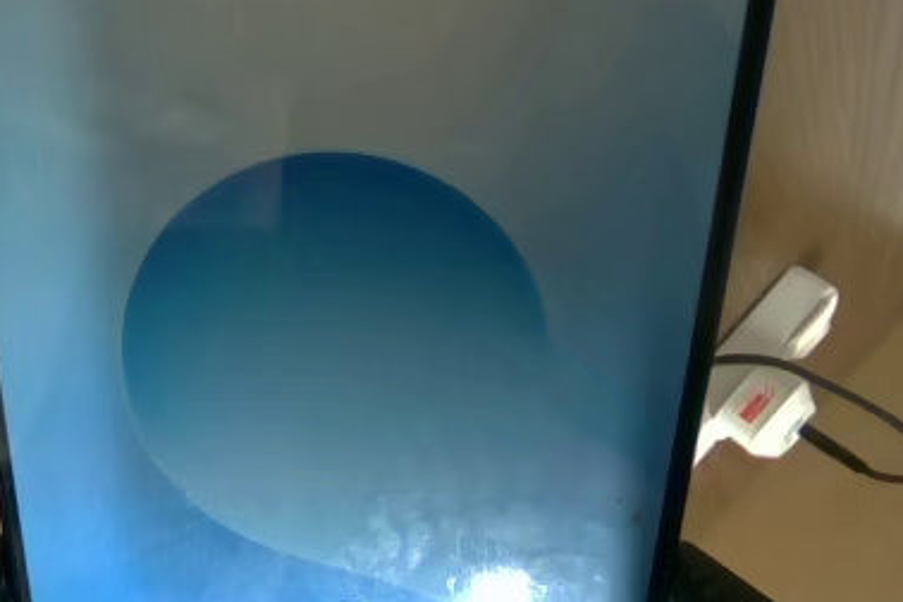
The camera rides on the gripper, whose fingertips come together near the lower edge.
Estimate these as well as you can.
- distance from camera to the phone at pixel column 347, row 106: 72 millimetres
- wrist-cam fingertip alignment to the phone: 1 millimetre right / 57 millimetres up
